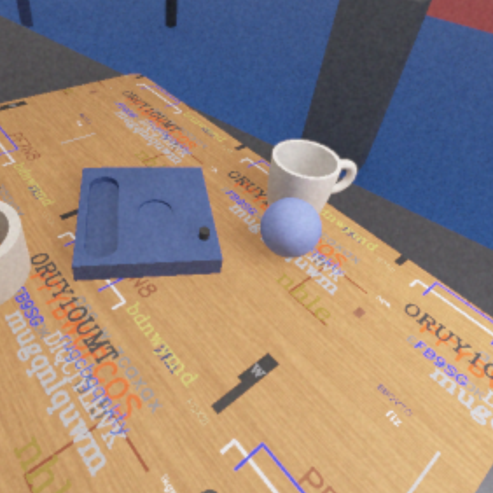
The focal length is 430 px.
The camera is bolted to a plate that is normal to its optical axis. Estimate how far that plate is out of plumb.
45 deg
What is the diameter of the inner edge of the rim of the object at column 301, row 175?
2.6 in
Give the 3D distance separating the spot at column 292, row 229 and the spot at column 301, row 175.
2.7 in
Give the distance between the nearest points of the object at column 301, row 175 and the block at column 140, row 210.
2.7 in
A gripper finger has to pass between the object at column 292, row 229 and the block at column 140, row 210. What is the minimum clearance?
1.7 in
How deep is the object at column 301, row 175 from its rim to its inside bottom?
2.2 in
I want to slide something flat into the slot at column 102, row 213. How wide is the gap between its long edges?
1.2 in
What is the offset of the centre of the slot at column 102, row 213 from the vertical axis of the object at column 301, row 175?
8.5 in
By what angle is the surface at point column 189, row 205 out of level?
0 deg
